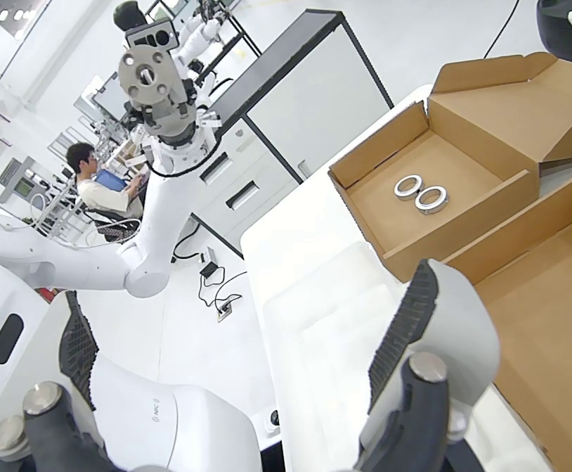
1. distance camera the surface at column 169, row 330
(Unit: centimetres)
About 266.9cm.
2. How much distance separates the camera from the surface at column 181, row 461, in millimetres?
Maybe 434mm.
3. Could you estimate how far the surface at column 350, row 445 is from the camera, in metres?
Depth: 0.419m.
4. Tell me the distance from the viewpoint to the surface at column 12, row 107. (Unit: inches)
Depth: 201.4in.
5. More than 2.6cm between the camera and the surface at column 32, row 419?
Yes.
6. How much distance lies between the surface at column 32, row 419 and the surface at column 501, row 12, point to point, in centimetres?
roughly 291.9cm
